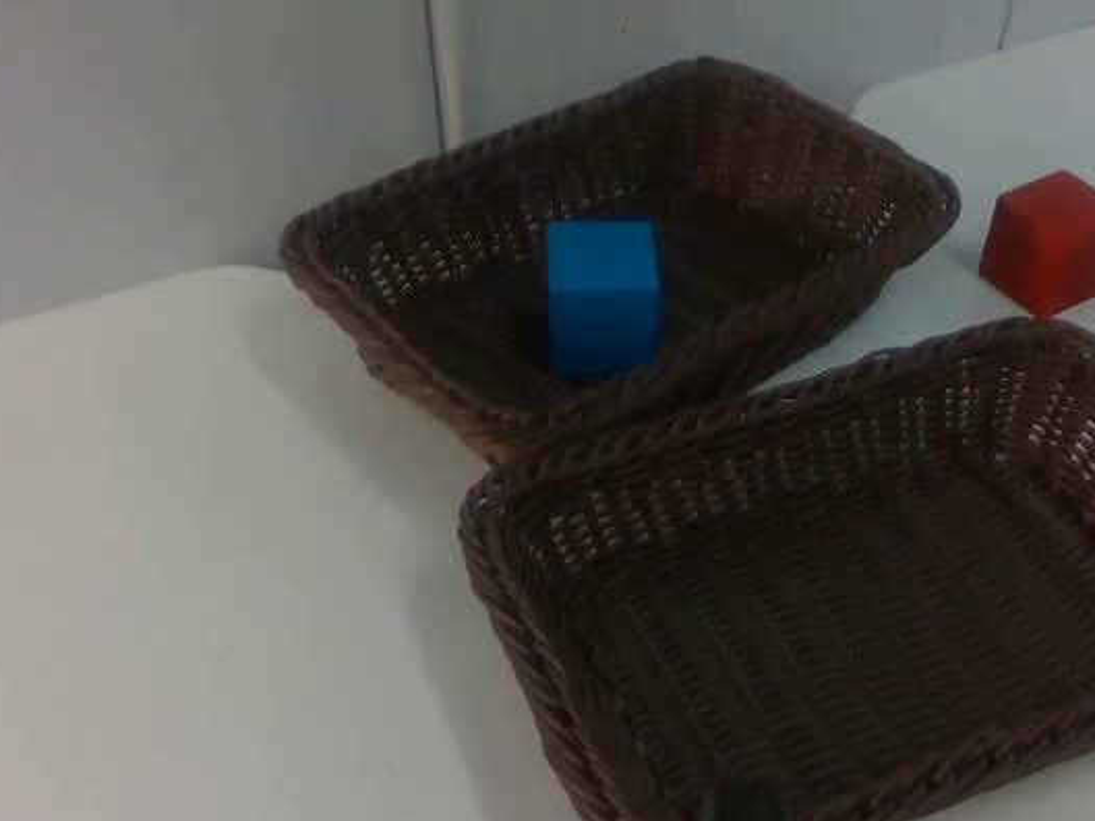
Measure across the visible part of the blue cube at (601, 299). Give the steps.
Real size ≈ 5.0 cm
Opposite edges: (550, 301), (662, 298)
Size in the image = √((662 − 550)² + (301 − 298)²) = 112 px
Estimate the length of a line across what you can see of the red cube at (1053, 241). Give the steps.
Real size ≈ 6.7 cm
Opposite edges: (1014, 300), (1090, 187)
Size in the image = √((1090 − 1014)² + (300 − 187)²) = 136 px
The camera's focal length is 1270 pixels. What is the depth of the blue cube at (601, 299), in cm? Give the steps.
Depth = focal length × real size / size in the image = 1270 × 5.0 / 112 = 56.7 cm
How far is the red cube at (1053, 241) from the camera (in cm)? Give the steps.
Depth = focal length × real size / size in the image = 1270 × 6.7 / 136 = 62.6 cm
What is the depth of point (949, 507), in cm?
55.8
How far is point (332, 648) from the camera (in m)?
0.510
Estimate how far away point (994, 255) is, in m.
0.676
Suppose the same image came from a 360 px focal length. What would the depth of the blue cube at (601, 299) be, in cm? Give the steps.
Depth = focal length × real size / size in the image = 360 × 5.0 / 112 = 16.1 cm
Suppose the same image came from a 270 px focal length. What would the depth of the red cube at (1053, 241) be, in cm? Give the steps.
Depth = focal length × real size / size in the image = 270 × 6.7 / 136 = 13.3 cm
